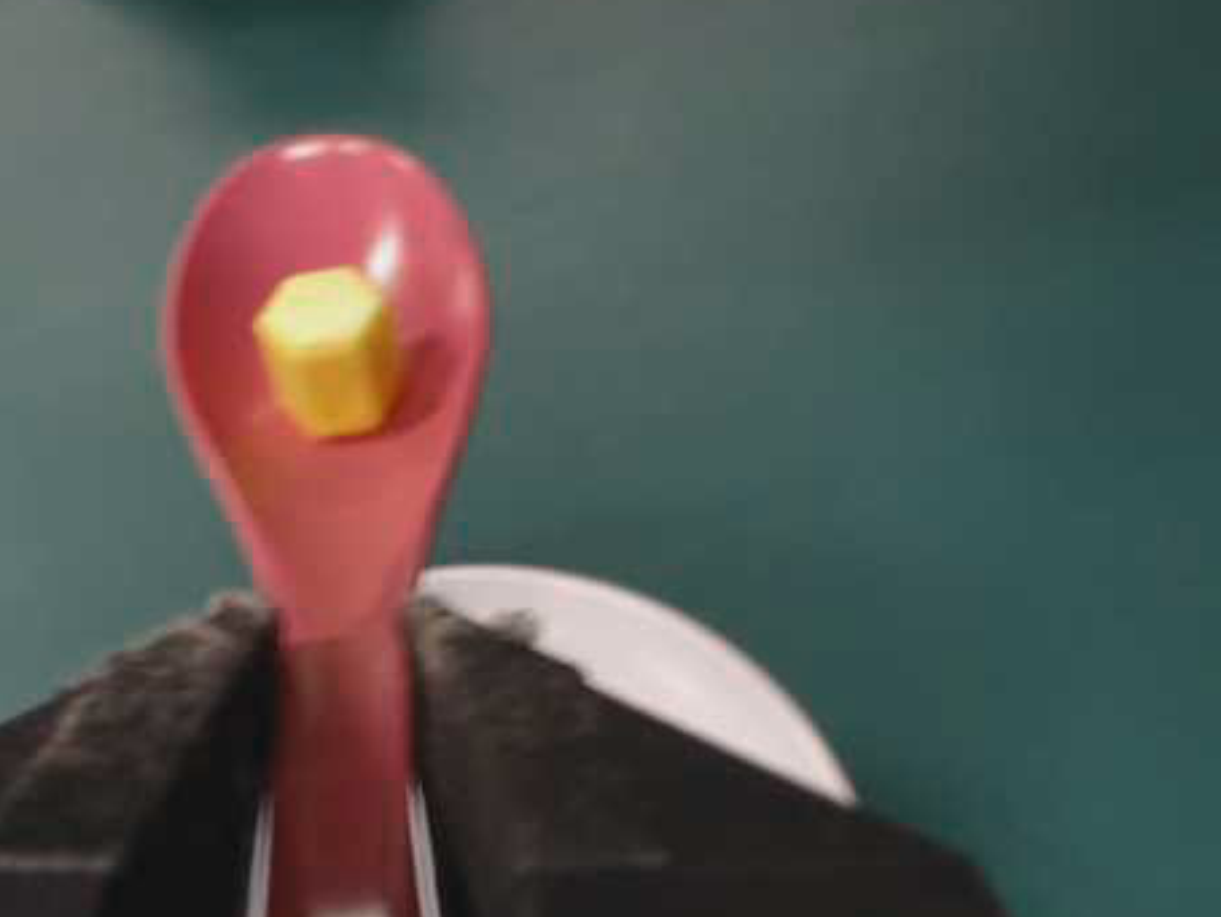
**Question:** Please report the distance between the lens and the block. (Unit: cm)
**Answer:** 18.8

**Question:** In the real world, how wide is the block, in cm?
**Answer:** 1.4

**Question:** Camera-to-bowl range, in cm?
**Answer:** 35.9

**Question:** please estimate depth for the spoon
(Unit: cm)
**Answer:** 19.7

